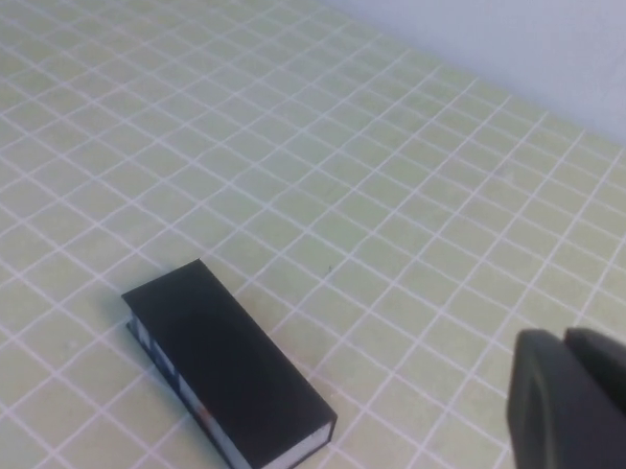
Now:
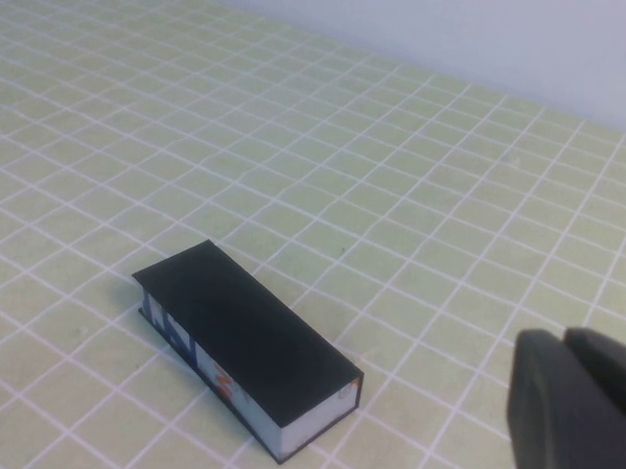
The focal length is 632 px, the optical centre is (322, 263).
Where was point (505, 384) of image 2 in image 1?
[470, 425]
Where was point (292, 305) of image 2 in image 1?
[275, 328]
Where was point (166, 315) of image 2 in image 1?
[152, 340]
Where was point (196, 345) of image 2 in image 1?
[180, 375]
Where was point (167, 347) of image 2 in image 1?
[152, 367]
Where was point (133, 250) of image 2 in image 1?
[124, 255]
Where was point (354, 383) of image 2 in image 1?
[327, 424]
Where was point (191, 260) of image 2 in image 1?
[179, 284]
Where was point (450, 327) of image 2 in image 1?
[425, 360]
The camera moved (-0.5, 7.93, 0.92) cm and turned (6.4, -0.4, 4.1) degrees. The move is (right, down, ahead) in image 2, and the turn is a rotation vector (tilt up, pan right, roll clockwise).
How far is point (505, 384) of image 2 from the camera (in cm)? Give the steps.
Match in image 1: (470, 425)
Lens distortion: small
With the camera's turn undone = (470, 425) rotated by (-6.4, 0.4, -4.1) degrees = (494, 491)
Disparity in y = 491 - 384 = 107 px
Pixels from centre = 491 - 263 = 228 px
Depth = (focal length * move down - pixels from centre * move ahead) / disparity = (632 * 7.93 - 228 * 0.92) / 107 = (5011.76 - 209.76) / 107 = 4802 / 107 = 44.9 cm
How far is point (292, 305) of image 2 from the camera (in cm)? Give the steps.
Match in image 1: (275, 328)
Lens distortion: small
With the camera's turn undone = (275, 328) rotated by (-6.4, 0.4, -4.1) degrees = (286, 403)
Disparity in y = 403 - 305 = 98 px
Pixels from centre = 403 - 263 = 140 px
Depth = (focal length * move down - pixels from centre * move ahead) / disparity = (632 * 7.93 - 140 * 0.92) / 98 = (5011.76 - 128.8) / 98 = 4882.96 / 98 = 49.8 cm
